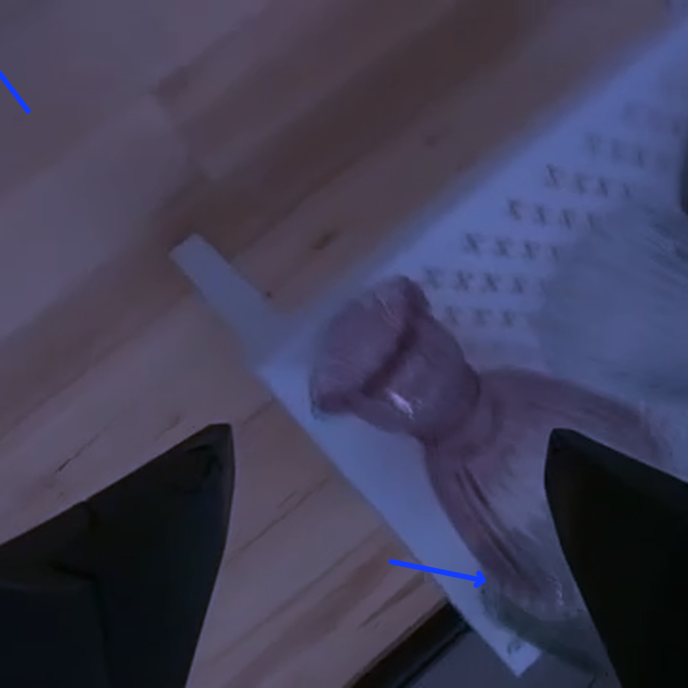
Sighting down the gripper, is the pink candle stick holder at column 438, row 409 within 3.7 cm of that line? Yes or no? yes
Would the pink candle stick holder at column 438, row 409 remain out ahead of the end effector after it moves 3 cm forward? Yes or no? yes
